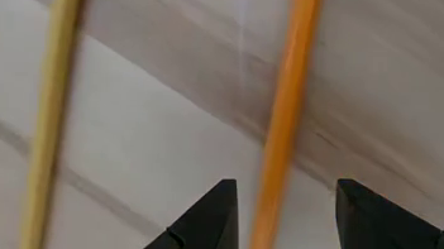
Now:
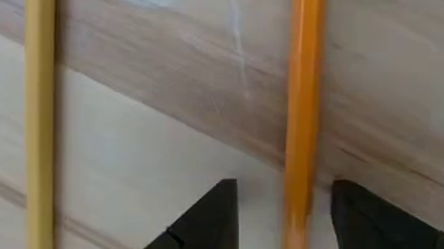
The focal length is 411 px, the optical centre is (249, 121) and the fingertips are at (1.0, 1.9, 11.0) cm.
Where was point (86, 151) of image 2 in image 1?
[93, 110]
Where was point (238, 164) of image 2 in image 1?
[226, 137]
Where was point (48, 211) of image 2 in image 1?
[49, 161]
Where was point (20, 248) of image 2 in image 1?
[19, 193]
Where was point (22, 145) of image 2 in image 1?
[34, 99]
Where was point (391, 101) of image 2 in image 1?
[363, 98]
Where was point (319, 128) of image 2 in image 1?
[300, 114]
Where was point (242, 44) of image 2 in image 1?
[243, 33]
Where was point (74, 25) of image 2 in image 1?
out of view
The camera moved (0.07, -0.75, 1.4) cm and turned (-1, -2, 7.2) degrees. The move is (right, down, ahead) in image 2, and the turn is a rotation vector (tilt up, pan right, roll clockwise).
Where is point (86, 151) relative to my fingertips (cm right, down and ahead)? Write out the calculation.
Match in image 1: (93, 110)
Lens distortion: small
With the camera's turn undone = (93, 110) rotated by (1, 2, -7.2) degrees = (109, 122)
Disparity in y = 122 - 151 = -29 px
Pixels from centre = 122 - 121 = 1 px
Depth = (focal length × move down - pixels from centre × move ahead) / disparity = (411 × (-0.75) - 1 × 1.4) / (-29) = (-308.25 - 1.4) / (-29) = -309.65 / (-29) = 10.7 cm
Right of the camera = (x - centre x) × depth / focal length = (86 - 249) × 10.7 / 411 = -4.2 cm
Down from the camera = (y - centre y) × depth / focal length = (151 - 121) × 10.7 / 411 = 0.8 cm
Offset = (right, down, depth) - fingertips = (-4.2, 0.8, 10.7) - (1.0, 1.9, 11.0) = (-5.2, -1.1, -0.3) cm
Would the fingertips close on that exact spot? no
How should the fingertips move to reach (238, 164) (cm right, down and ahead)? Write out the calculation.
Match in image 1: (226, 137)
Lens distortion: small
With the camera's turn undone = (226, 137) rotated by (1, 2, -7.2) degrees = (242, 132)
Disparity in y = 132 - 164 = -32 px
Pixels from centre = 132 - 121 = 11 px
Depth = (focal length × move down - pixels from centre × move ahead) / disparity = (411 × (-0.75) - 11 × 1.4) / (-32) = (-308.25 - 15.4) / (-32) = -323.65 / (-32) = 10.1 cm
Right of the camera = (x - centre x) × depth / focal length = (238 - 249) × 10.1 / 411 = -0.3 cm
Down from the camera = (y - centre y) × depth / focal length = (164 - 121) × 10.1 / 411 = 1.1 cm
Offset = (right, down, depth) - fingertips = (-0.3, 1.1, 10.1) - (1.0, 1.9, 11.0) = (-1.3, -0.8, -0.9) cm
Would the fingertips close on that exact spot? maybe
